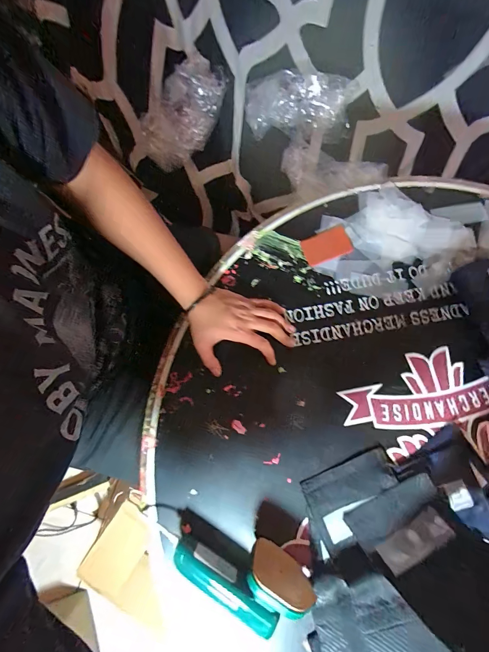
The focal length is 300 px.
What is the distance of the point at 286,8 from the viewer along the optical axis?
854 mm

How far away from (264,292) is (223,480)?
1.024 feet

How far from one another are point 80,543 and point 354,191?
1185 mm

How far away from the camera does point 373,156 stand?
0.966 metres

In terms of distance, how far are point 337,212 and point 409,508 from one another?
0.502 meters

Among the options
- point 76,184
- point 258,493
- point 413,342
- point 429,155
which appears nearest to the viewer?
point 76,184

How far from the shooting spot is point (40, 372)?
0.276 m

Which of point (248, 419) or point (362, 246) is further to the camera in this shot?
point (362, 246)

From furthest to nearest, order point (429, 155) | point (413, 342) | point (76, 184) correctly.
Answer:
point (429, 155) → point (413, 342) → point (76, 184)

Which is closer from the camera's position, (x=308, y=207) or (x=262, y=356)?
(x=262, y=356)

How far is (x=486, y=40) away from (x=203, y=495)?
1197 mm

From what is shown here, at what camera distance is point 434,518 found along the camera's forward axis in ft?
1.388

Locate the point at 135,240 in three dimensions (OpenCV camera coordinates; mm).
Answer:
(-155, -121, 427)

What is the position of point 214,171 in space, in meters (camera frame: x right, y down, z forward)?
(-0.093, -0.475, 0.923)

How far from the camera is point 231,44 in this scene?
93.0 centimetres

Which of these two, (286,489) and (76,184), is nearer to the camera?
(76,184)

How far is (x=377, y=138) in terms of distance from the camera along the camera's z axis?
0.902 meters

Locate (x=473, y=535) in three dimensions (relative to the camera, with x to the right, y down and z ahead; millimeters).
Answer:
(309, 283, 402)

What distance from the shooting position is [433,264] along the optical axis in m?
0.539

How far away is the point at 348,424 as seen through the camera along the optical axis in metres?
0.481

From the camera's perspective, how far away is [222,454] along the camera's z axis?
0.470m

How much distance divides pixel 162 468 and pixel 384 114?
1091 mm

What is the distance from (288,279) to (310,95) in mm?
657
